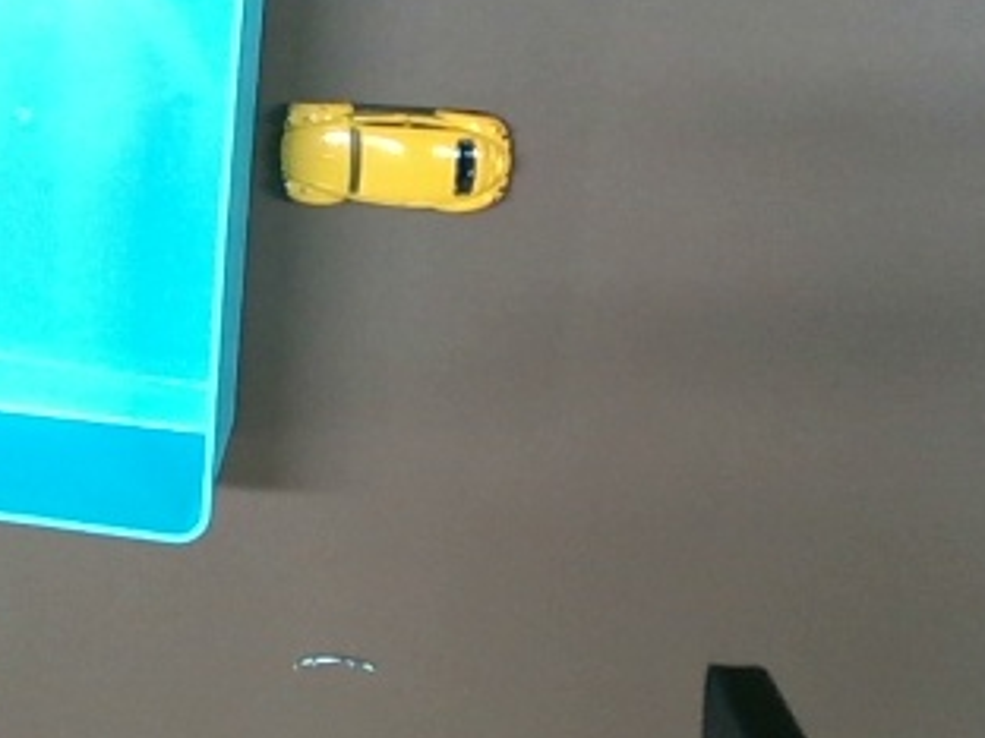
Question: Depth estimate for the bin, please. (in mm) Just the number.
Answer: 527

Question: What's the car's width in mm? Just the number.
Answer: 45

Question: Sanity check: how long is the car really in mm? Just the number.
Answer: 107

